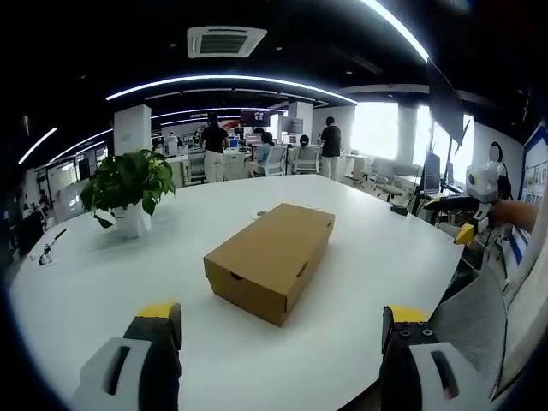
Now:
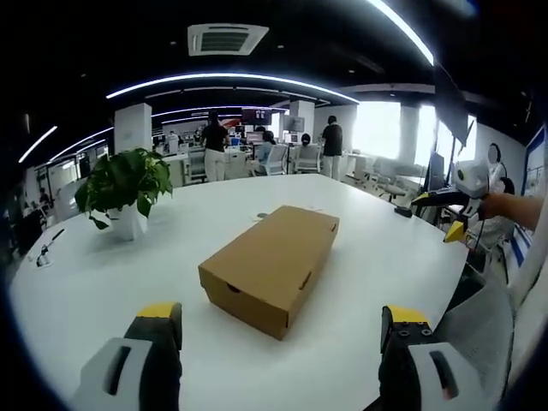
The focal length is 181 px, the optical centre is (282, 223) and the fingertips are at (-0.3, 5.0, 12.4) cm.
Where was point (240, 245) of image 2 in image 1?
[240, 239]
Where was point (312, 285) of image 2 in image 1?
[310, 276]
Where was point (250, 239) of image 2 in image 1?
[250, 234]
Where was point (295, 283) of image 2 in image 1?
[293, 271]
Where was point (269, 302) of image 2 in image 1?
[268, 287]
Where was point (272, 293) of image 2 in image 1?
[271, 280]
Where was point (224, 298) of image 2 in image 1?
[227, 287]
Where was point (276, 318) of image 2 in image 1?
[276, 303]
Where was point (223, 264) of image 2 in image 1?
[226, 256]
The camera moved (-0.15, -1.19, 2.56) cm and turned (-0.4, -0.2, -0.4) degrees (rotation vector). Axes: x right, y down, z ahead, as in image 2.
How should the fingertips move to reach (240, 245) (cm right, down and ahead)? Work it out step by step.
Match in image 1: (240, 239)
Lens distortion: small
Corrected for the turn = (240, 239) rotated by (0.4, 0.2, 0.4) degrees = (241, 237)
Disparity in y = 237 − 245 = -8 px, too small to triangulate
Estimated depth ≈ 31.1 cm
Right of the camera ≈ -7.5 cm
Down from the camera ≈ 3.9 cm
Offset = (right, down, depth) − fingertips = (-7.5, 3.9, 31.1) − (-0.3, 5.0, 12.4) = (-7.2, -1.1, 18.7) cm
Would the fingertips close on that exact spot? no
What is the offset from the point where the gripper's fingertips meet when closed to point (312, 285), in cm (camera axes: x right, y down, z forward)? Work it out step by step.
Match in image 1: (310, 276)
Lens distortion: small
Corrected for the turn = (310, 276) rotated by (0.4, 0.2, 0.4) degrees = (310, 275)
Disparity in y = 275 − 285 = -10 px
Pixels from centre = 275 − 223 = 52 px
Depth = (focal length × move down − pixels from centre × move ahead) / disparity = (181 × (-1.19) − 52 × 2.56) / (-10) = (-215.39 − 133.12) / (-10) = -348.51 / (-10) = 34.9 cm
Right of the camera ≈ 6.1 cm
Down from the camera ≈ 12.7 cm
Offset = (right, down, depth) − fingertips = (6.1, 12.7, 34.9) − (-0.3, 5.0, 12.4) = (6.4, 7.7, 22.5) cm
Would the fingertips close on that exact spot? no
